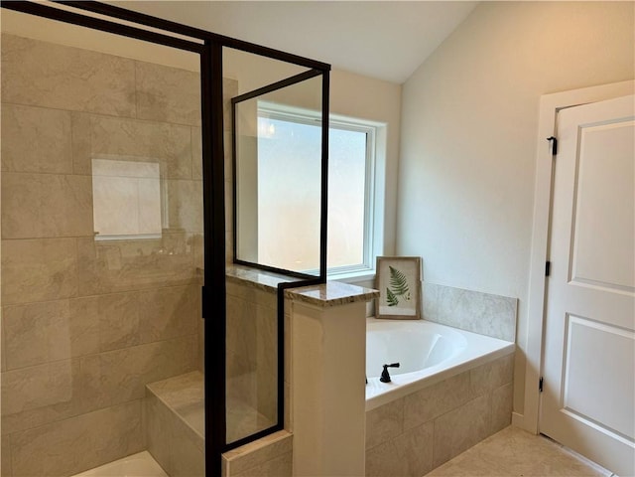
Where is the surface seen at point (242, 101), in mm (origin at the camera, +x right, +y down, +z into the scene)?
(-344, -627, 1892)

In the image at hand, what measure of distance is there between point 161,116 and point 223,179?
0.79 metres

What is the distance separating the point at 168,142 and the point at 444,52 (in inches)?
76.9

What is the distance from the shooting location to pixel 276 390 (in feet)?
5.50

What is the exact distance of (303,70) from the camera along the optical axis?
1.74 meters

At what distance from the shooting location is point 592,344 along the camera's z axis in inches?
86.6

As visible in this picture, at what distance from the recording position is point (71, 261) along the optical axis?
1878 millimetres

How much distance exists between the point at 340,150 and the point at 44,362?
2176mm

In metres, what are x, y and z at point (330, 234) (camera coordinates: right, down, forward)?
(0.10, -0.03, 3.01)

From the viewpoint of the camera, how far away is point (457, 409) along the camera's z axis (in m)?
2.24

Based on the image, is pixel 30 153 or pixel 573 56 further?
pixel 573 56

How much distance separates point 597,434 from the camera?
2199 mm

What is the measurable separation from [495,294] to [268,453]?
1.77 m

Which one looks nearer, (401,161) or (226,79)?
(226,79)

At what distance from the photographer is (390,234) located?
323 centimetres

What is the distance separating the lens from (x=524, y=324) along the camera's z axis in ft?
8.22

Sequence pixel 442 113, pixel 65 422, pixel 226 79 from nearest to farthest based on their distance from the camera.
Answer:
pixel 226 79
pixel 65 422
pixel 442 113

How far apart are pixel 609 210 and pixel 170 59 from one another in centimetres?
221

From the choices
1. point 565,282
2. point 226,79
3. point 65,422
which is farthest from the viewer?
point 565,282

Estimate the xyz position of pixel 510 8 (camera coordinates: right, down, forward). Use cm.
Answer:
(114, -136, 243)

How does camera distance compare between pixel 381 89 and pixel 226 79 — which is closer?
pixel 226 79

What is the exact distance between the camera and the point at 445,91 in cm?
283

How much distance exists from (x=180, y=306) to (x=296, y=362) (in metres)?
0.84
